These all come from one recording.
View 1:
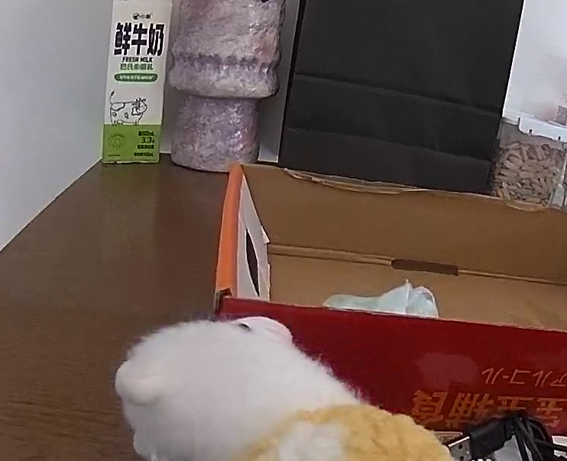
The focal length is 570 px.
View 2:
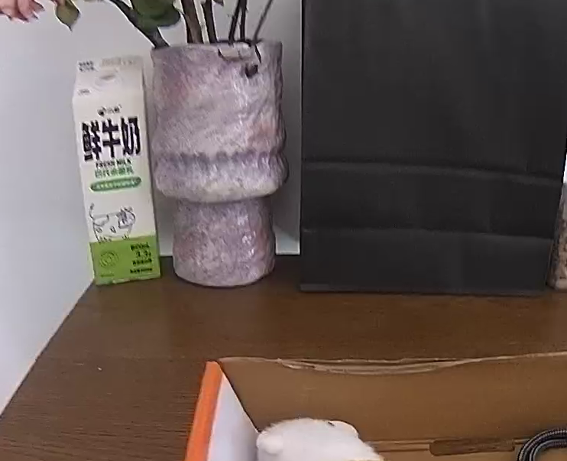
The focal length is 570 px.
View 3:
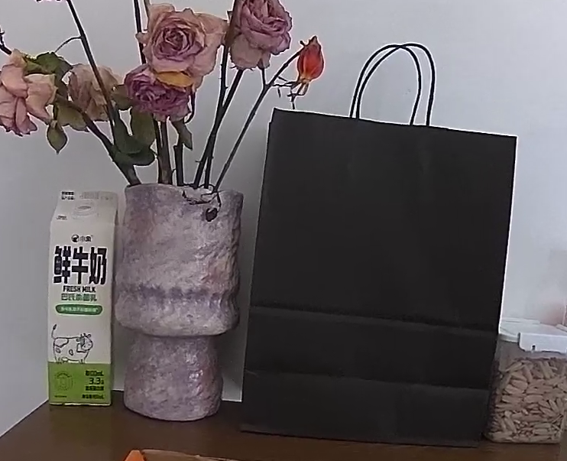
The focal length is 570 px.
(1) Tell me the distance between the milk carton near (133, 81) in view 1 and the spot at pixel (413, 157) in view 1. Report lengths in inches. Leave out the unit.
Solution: 13.5
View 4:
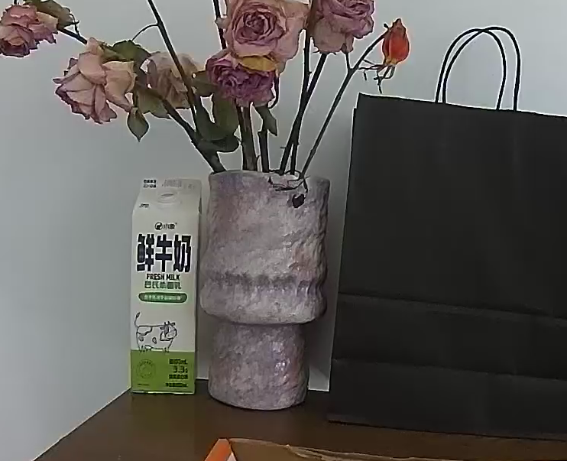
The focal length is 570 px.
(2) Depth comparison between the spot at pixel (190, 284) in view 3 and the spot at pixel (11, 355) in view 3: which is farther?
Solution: spot at pixel (11, 355) in view 3
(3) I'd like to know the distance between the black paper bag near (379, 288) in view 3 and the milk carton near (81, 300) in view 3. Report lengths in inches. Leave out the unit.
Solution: 12.2
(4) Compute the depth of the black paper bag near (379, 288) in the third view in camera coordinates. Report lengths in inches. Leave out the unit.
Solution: 21.7
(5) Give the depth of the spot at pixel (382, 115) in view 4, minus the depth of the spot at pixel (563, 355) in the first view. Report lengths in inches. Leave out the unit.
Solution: 12.3
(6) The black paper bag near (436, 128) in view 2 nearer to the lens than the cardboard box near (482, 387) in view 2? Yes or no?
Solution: no
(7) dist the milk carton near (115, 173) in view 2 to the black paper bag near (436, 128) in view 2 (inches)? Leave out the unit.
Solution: 12.2
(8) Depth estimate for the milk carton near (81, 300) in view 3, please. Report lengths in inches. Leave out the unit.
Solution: 22.7
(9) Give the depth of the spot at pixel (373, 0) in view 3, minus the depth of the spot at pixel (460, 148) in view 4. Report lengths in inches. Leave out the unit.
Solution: 4.9
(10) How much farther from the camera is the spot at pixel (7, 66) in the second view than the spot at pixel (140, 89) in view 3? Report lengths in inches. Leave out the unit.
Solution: 5.7
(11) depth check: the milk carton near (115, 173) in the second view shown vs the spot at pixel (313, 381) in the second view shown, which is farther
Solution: milk carton near (115, 173) in the second view shown
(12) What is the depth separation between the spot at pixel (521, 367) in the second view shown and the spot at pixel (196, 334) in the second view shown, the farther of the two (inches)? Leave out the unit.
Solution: 6.8
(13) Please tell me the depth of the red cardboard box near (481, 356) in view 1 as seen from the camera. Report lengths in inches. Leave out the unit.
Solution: 9.2
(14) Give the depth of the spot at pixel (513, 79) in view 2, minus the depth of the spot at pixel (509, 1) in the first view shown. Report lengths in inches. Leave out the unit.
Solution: -4.7
